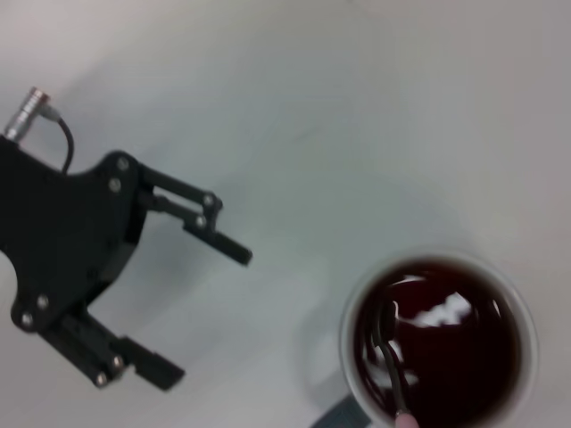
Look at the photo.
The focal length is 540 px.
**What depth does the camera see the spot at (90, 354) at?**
About 23.9 centimetres

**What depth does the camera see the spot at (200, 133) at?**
About 36.6 centimetres

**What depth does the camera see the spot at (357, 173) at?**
About 33.8 centimetres

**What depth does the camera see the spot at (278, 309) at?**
About 32.9 centimetres

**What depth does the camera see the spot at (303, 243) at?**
About 33.5 centimetres

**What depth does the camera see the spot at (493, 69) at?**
About 33.5 centimetres

